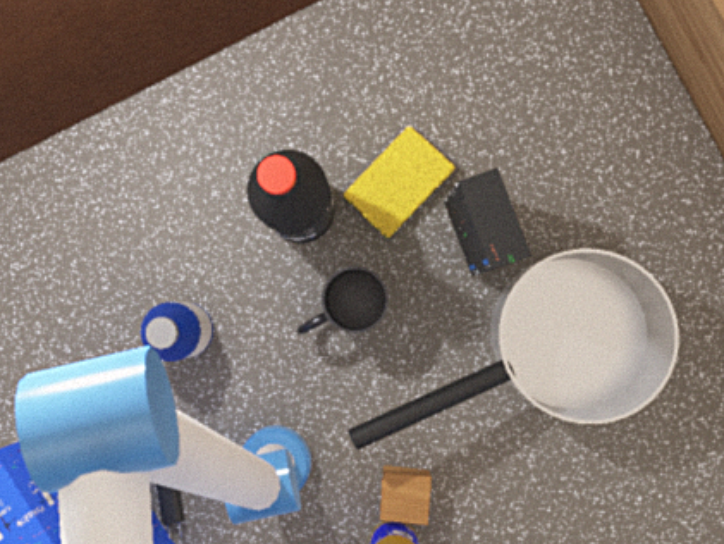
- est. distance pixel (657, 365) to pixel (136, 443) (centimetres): 71.9
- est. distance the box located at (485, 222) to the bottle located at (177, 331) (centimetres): 31.4
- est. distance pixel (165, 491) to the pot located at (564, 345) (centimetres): 45.6
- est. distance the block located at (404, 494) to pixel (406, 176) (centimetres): 33.3
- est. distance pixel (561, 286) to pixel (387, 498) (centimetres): 29.1
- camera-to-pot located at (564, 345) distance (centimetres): 111.2
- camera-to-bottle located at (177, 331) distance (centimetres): 99.0
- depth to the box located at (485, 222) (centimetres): 93.9
